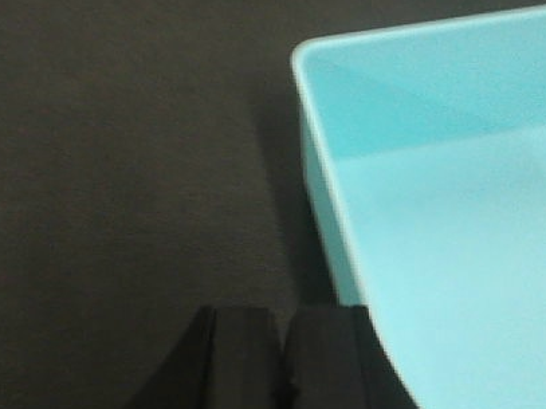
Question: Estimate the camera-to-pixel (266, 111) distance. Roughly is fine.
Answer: about 40 centimetres

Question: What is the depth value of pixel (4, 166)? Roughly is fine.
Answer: about 38 centimetres

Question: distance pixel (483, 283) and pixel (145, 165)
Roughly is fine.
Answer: about 20 centimetres

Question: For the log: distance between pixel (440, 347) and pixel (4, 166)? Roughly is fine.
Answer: about 26 centimetres

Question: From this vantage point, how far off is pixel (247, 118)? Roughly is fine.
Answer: about 40 centimetres

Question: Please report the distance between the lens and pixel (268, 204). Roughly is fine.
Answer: about 37 centimetres

